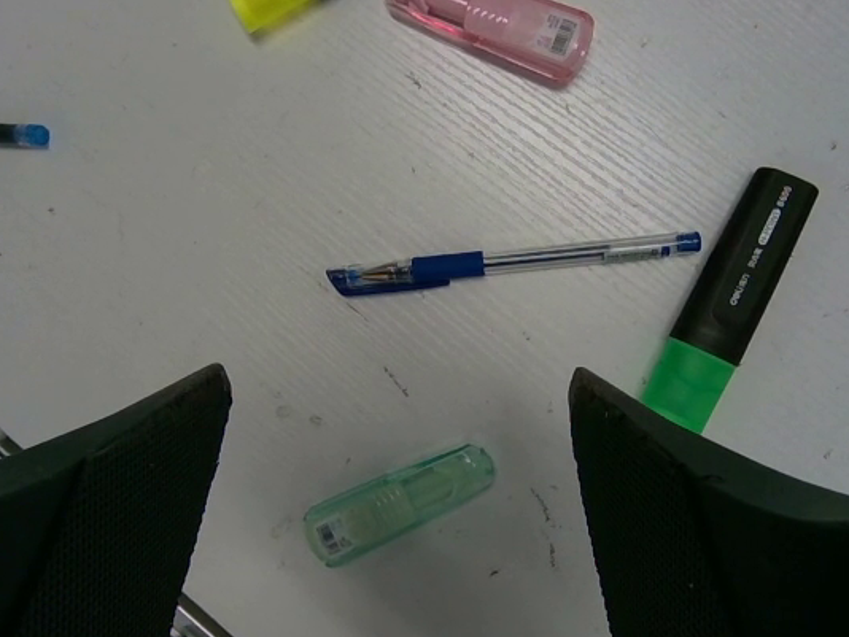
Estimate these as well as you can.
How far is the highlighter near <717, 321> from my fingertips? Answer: 14.3 centimeters
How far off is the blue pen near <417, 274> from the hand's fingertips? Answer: 11.0 centimeters
